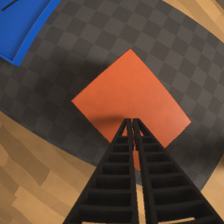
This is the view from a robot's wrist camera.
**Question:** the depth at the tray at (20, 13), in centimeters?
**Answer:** About 20.3 cm from the camera.

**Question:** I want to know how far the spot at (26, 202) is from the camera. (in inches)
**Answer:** I'd say 9.5 in.

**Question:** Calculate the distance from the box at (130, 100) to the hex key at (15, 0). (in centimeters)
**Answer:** It comes to 27.7 cm.

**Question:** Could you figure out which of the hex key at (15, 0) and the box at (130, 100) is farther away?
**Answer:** My answer is the hex key.

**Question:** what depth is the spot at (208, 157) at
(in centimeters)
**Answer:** Somewhere near 24.0 cm.

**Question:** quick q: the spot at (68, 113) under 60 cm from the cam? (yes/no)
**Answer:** yes

